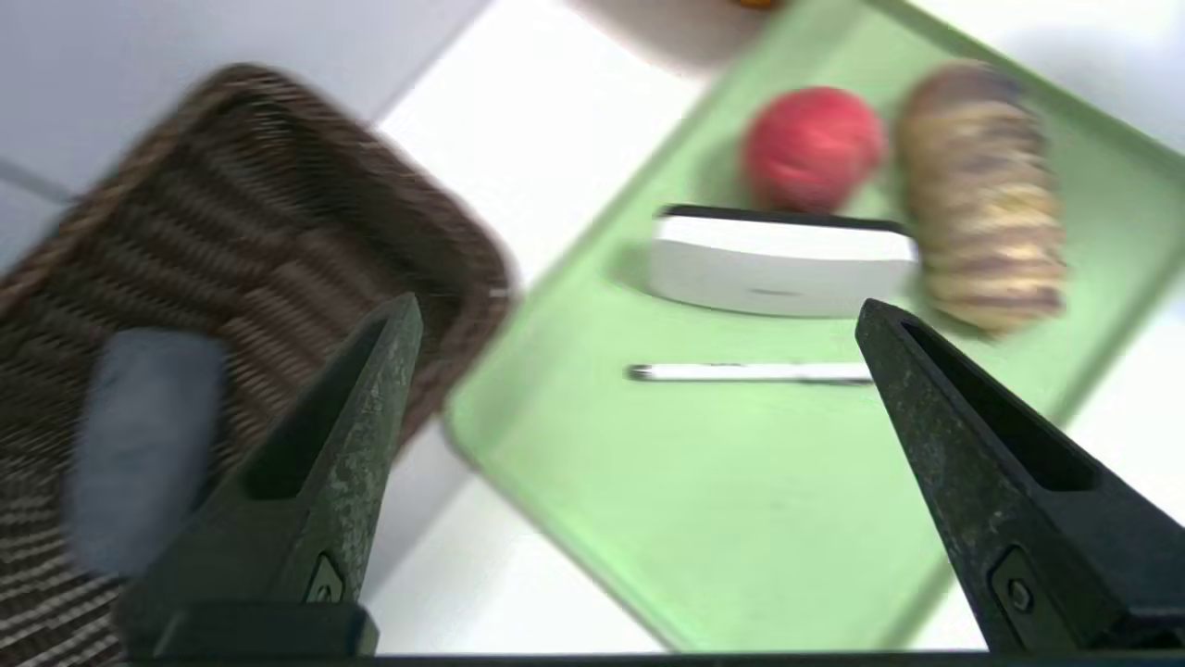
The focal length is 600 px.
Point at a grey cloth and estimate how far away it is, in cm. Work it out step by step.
Position in the image: (143, 446)
Opposite edges: (109, 575), (173, 331)
Size in the image = sqrt((173 - 109)**2 + (575 - 331)**2) = 252 px
Physical size ~ 12.2 cm
Distance = focal length * physical size / size in the image = 600 * 12.2 / 252 = 29.0 cm
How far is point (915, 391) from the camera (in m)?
0.101
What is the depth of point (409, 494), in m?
0.343
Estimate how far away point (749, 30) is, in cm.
38.4
